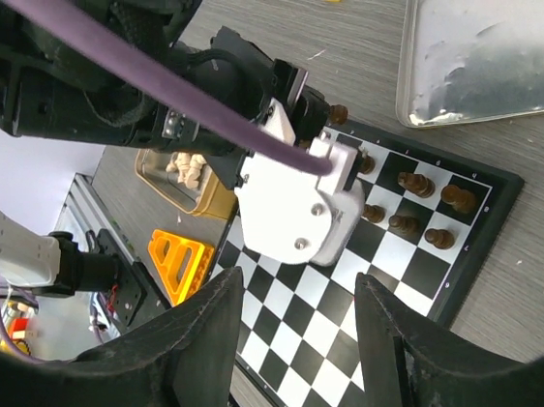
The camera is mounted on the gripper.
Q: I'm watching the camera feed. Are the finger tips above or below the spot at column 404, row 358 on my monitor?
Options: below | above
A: above
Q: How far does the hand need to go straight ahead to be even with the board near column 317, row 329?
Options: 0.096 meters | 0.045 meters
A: 0.096 meters
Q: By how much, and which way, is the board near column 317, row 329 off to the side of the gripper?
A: Right by 0.015 meters.
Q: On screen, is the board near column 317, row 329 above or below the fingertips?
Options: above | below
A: below
